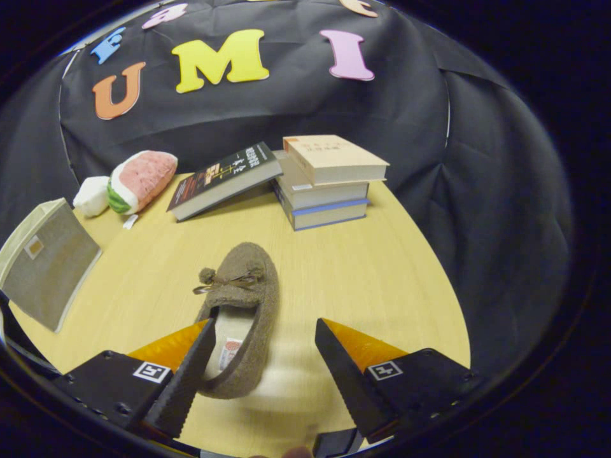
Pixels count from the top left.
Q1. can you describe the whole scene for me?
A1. a gripper with two dark jaws is held over a light wooden table with a brown slipper, some books, a watermelon-slice plush and a grey pouch-like item on it. behind the table hangs a black cloth with colorful letters on it.

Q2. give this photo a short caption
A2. gripper reaching toward a tabletop of odds and ends

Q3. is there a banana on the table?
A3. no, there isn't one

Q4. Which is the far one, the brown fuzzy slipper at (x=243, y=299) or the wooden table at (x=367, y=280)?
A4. wooden table

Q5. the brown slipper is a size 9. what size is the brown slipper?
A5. the brown slipper is a size 9.

